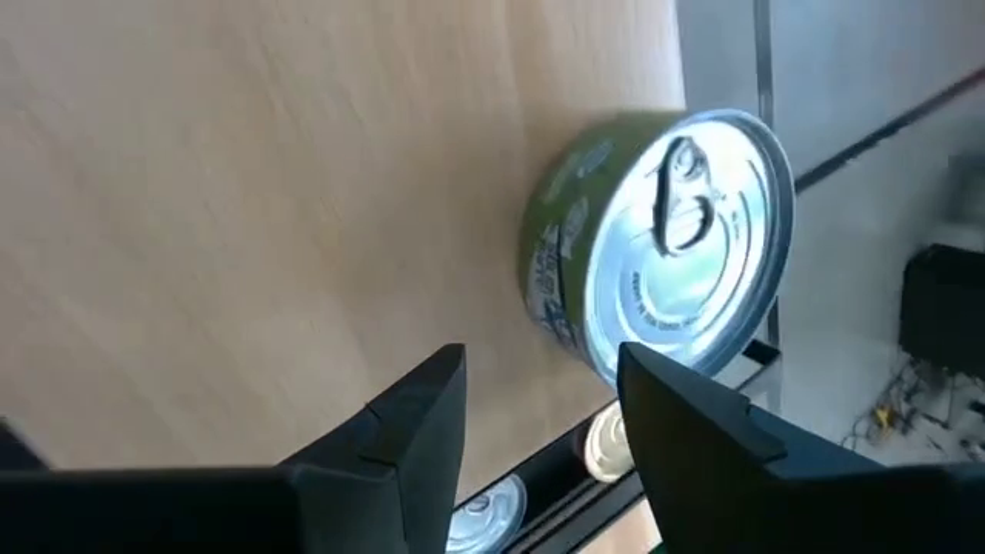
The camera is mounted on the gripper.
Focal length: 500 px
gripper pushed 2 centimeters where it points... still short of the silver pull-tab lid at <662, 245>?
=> yes
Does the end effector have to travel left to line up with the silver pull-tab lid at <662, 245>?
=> no
